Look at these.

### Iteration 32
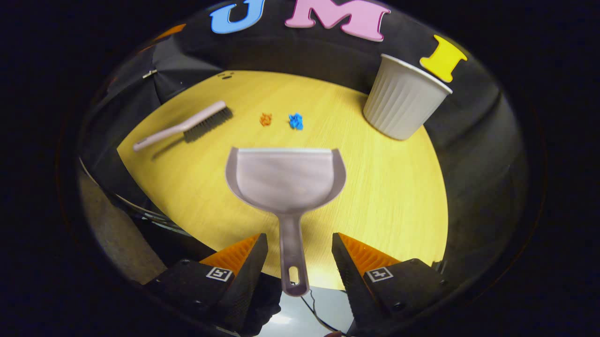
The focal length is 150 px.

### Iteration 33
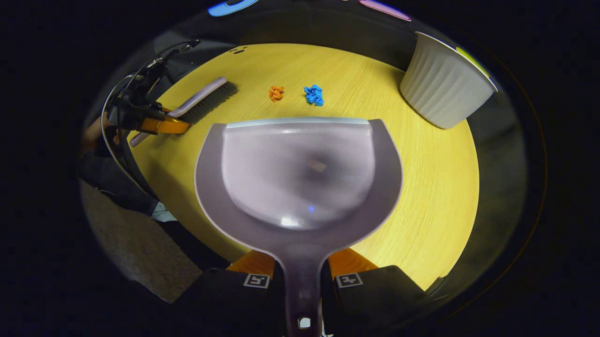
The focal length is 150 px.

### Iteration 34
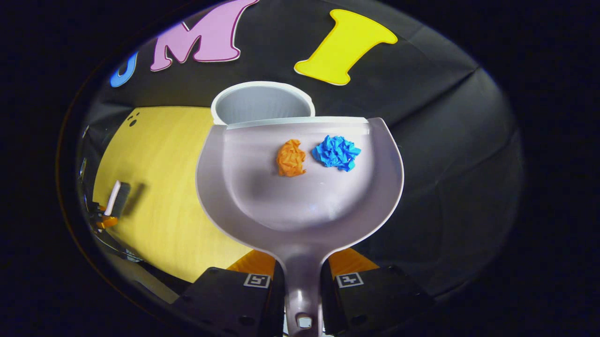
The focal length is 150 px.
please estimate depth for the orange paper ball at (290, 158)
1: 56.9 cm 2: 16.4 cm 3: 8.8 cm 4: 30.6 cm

2

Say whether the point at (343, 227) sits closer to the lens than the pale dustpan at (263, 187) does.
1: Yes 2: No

1

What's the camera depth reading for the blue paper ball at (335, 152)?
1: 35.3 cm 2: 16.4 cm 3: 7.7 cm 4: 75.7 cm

2

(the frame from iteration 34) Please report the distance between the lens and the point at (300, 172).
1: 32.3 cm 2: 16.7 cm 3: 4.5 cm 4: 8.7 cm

2

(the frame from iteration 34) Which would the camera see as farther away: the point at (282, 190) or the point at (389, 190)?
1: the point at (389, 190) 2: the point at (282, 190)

2

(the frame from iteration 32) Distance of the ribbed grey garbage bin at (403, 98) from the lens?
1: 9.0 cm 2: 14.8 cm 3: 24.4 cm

3

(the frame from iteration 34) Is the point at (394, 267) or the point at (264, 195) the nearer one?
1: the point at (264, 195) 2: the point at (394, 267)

2

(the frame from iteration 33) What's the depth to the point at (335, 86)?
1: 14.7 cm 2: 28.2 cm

2

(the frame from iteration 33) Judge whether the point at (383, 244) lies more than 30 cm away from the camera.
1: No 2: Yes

1

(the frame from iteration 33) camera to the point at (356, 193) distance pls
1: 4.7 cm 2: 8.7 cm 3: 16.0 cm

3

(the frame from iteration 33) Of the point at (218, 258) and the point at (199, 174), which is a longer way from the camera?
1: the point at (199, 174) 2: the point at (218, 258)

2

